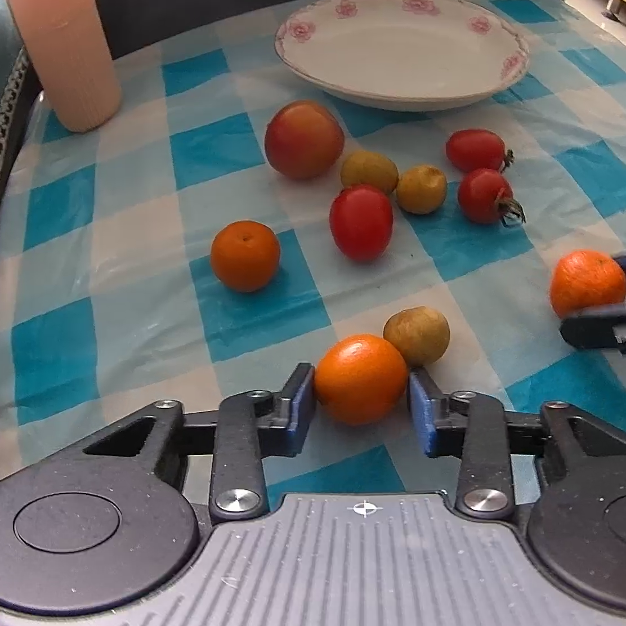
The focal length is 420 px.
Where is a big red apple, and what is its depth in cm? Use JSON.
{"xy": [304, 138], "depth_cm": 20.3}
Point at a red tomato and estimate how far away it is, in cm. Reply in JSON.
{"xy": [360, 220], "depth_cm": 18.6}
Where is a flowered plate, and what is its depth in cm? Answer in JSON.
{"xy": [388, 49], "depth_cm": 28.9}
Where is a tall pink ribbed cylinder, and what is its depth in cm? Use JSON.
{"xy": [54, 31], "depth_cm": 18.0}
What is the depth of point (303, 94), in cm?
27.0
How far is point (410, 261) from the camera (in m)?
0.20
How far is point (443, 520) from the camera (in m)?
0.06
